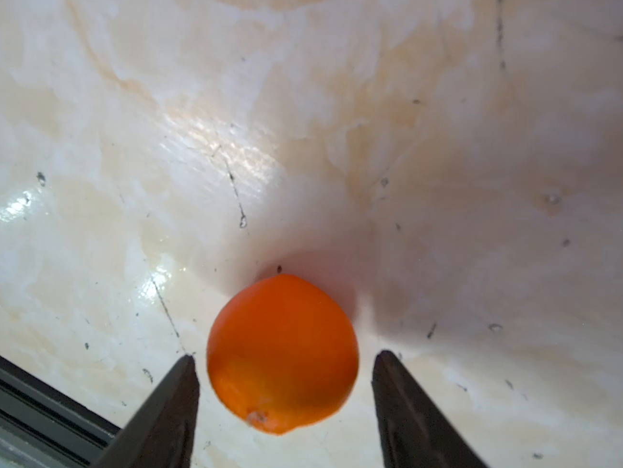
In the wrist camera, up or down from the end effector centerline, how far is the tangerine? Up 0.017m
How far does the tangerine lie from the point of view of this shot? 0.083m
